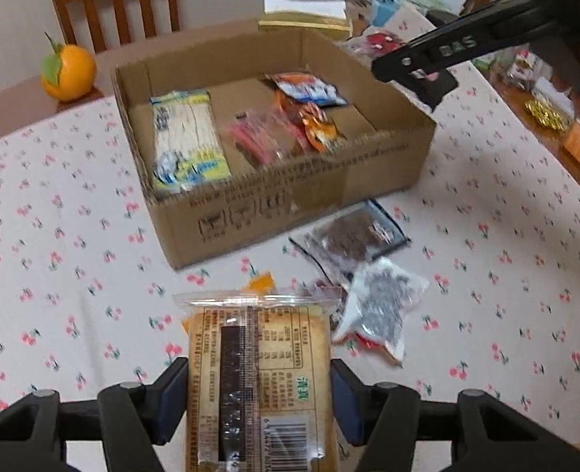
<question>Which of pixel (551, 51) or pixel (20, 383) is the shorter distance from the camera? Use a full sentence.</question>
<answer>Between pixel (551, 51) and pixel (20, 383), the one more in the foreground is pixel (551, 51).</answer>
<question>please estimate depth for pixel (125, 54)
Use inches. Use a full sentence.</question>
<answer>From the viewpoint of this photo, pixel (125, 54) is 22.1 inches away.</answer>
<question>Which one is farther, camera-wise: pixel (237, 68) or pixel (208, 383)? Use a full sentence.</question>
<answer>As for pixel (237, 68) and pixel (208, 383), the farther away is pixel (237, 68).</answer>
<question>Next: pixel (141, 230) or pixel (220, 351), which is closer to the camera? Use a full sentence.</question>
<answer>Of pixel (141, 230) and pixel (220, 351), the shallower in depth is pixel (220, 351).</answer>
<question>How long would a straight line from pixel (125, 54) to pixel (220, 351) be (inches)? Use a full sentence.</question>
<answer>The straight-line distance between pixel (125, 54) and pixel (220, 351) is 23.4 inches.</answer>
